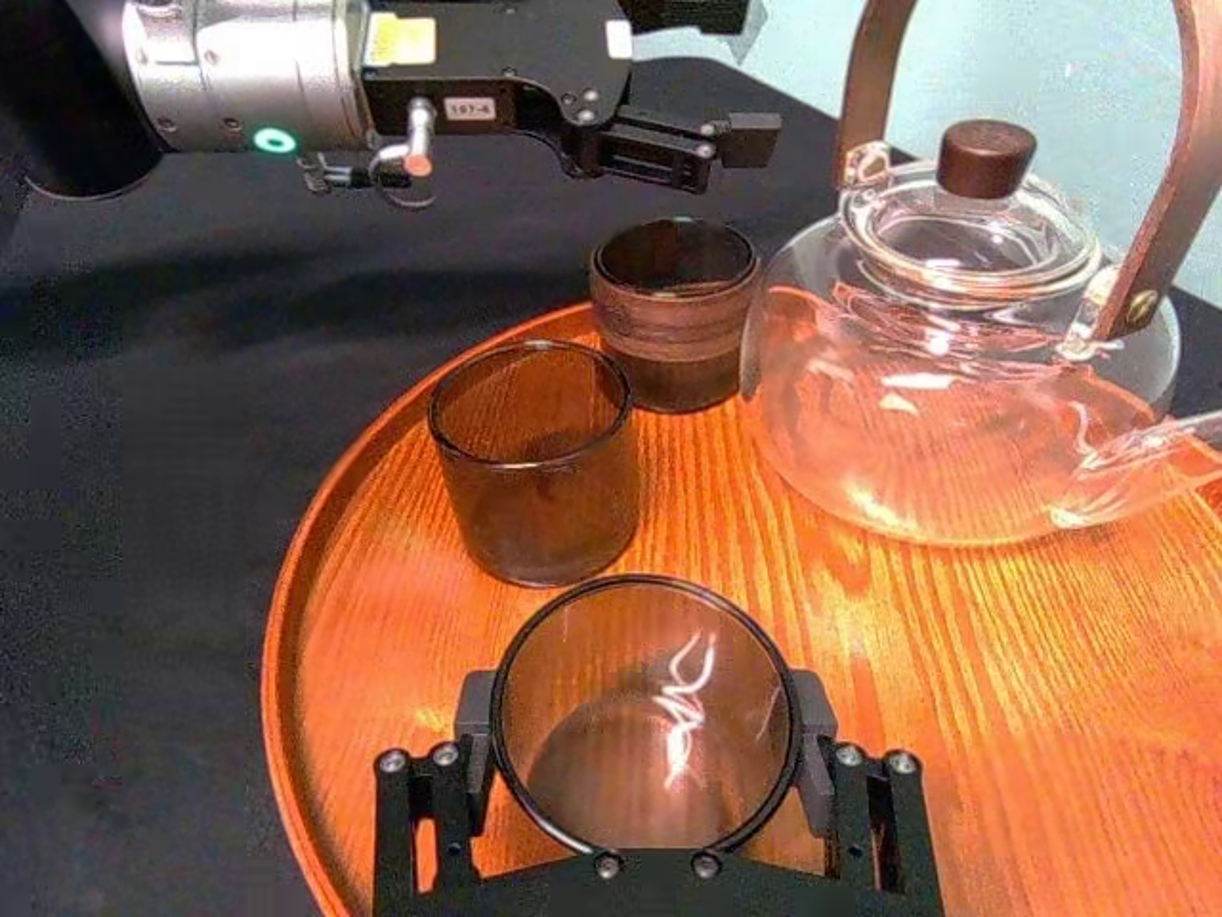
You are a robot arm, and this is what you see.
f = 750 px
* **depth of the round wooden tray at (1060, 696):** 21.8 centimeters
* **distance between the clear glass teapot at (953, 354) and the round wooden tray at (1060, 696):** 10.5 centimeters
